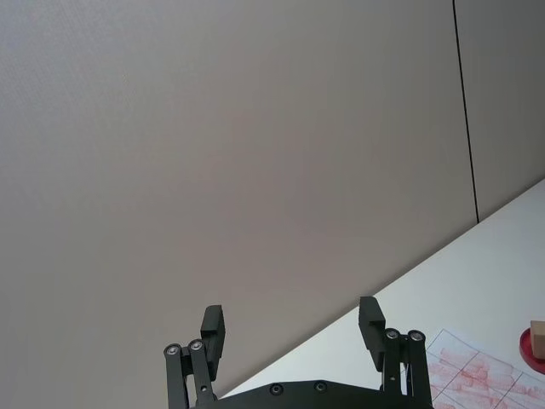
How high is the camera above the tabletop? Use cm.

30

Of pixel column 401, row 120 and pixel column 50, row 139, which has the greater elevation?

pixel column 50, row 139

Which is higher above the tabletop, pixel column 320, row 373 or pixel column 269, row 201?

pixel column 269, row 201

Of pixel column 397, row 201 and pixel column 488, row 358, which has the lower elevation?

pixel column 488, row 358

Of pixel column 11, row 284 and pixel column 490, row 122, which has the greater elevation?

pixel column 11, row 284

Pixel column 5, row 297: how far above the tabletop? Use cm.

17

